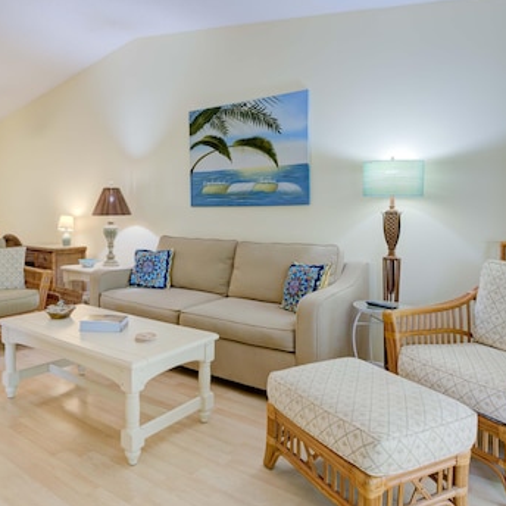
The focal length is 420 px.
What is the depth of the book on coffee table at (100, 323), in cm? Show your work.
Opposite edges: (79, 323), (128, 323)
Real size ≈ 27.7 cm
Size in the image = 128 − 79 = 49 px
Depth = focal length × real size ÷ size in the image = 420 × 27.7 ÷ 49 = 237.4 cm
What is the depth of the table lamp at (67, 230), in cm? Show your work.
Opposite edges: (67, 214), (64, 246)
Real size ≈ 39.1 cm
Size in the image = √((67 − 64)² + (246 − 214)²) = 32 px
Depth = focal length × real size ÷ size in the image = 420 × 39.1 ÷ 32 = 513.2 cm
